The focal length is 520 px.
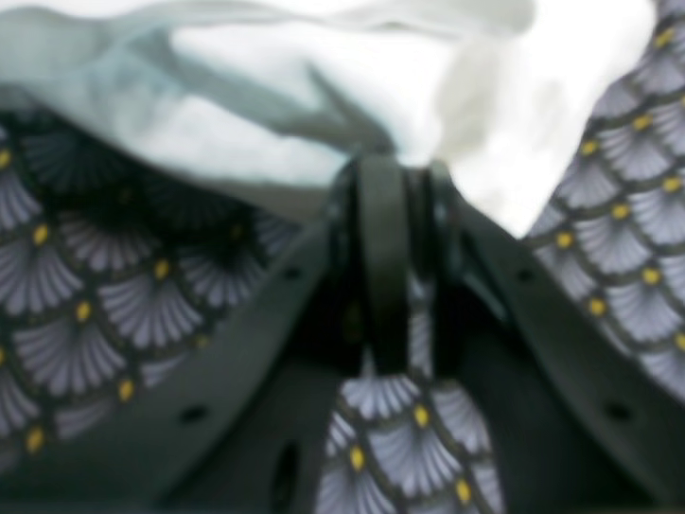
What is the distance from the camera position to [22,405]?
170 millimetres

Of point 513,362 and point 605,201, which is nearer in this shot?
point 513,362

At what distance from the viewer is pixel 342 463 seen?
17.3cm

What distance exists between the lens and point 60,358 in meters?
0.17

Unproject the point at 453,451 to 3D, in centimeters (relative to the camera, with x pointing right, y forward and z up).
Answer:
(3.8, 17.4, -6.5)

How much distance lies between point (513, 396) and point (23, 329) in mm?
155

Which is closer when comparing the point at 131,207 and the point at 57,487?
the point at 57,487

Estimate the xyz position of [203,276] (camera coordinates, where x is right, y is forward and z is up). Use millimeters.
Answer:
(-44, 177, -6)

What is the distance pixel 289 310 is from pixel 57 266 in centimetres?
12.6

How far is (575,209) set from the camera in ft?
0.60

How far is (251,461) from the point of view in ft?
0.20

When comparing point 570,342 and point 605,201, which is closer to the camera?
point 570,342

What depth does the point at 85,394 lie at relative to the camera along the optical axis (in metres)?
0.17

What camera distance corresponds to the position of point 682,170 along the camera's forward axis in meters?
0.19

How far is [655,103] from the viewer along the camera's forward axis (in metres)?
0.19

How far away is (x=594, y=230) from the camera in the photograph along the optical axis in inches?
7.21

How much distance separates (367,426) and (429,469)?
2.5cm

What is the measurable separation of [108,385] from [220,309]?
39mm

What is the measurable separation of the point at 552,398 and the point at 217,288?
13.4 cm

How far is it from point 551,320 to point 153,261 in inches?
5.48

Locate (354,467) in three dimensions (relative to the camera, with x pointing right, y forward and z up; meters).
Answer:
(0.005, 0.173, -0.068)
